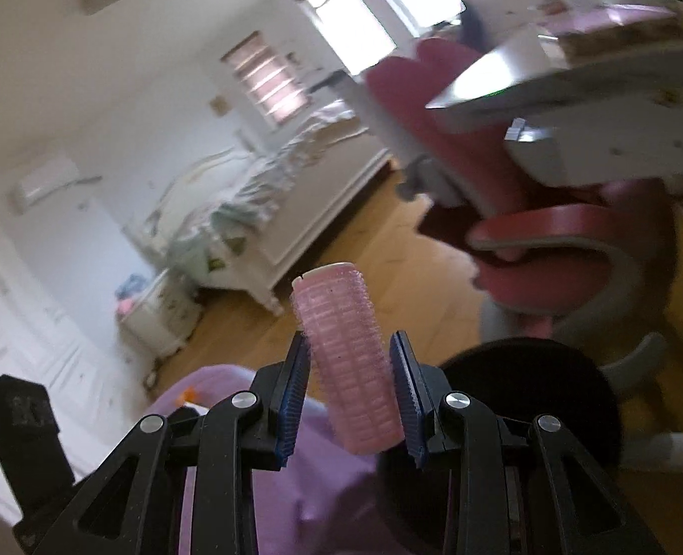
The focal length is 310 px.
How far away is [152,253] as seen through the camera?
10.134 ft

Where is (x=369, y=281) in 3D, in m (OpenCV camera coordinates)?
(0.139, 0.018, 1.545)

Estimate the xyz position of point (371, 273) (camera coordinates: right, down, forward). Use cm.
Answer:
(15.2, -1.8, 158.4)

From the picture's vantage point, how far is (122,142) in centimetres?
278.1

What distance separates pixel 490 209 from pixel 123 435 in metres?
1.757

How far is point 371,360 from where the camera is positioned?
107mm

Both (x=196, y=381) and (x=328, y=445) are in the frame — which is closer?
(x=328, y=445)

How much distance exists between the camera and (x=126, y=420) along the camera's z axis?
132.3 cm

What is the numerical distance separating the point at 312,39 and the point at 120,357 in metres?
4.196

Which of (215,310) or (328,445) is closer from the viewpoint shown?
(328,445)

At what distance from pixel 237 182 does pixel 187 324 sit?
72.24 inches

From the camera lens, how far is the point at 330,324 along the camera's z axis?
0.367 feet

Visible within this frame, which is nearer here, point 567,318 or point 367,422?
point 367,422

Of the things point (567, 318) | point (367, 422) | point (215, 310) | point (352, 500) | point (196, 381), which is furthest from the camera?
point (215, 310)

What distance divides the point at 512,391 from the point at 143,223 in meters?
3.760

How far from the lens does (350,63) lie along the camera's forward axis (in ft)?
10.317

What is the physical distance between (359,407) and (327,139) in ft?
7.282

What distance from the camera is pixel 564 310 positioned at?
1.213 feet

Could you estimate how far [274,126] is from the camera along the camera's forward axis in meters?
3.915

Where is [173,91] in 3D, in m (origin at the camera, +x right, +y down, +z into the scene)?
(-2.215, -2.414, 3.091)

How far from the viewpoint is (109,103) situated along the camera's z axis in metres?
2.579

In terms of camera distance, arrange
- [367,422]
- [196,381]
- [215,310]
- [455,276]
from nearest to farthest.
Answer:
[367,422] < [196,381] < [455,276] < [215,310]

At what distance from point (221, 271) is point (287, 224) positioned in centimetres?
61.1
